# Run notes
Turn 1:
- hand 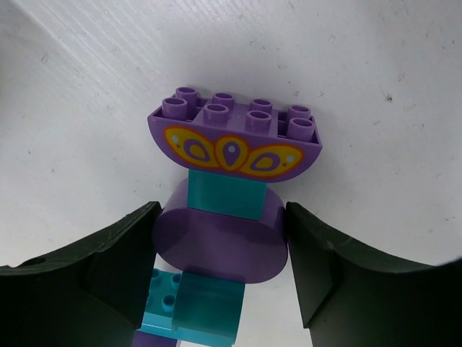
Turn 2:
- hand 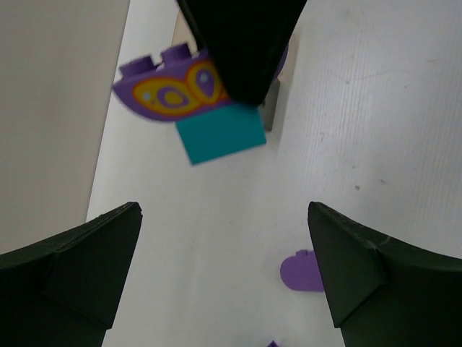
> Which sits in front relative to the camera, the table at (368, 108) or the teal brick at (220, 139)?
The teal brick
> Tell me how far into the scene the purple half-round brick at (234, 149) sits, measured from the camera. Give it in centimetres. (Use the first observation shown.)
Roughly 10.0 centimeters
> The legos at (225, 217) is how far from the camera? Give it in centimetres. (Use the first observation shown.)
Roughly 12.0 centimeters
